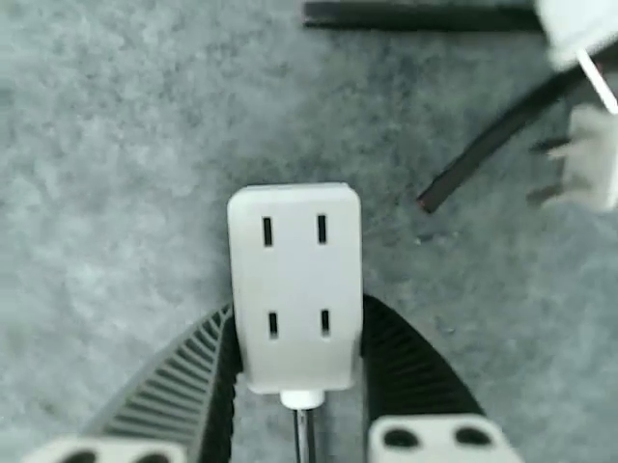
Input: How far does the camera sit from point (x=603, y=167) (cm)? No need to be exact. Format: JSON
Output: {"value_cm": 9}
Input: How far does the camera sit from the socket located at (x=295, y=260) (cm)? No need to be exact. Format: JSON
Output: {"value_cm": 9}
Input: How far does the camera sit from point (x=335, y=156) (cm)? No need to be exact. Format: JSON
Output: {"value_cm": 10}
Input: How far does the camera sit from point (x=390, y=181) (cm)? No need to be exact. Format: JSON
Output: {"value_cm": 10}
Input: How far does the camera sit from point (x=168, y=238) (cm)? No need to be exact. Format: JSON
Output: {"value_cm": 11}
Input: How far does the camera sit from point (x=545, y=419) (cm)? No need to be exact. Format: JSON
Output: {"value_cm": 12}
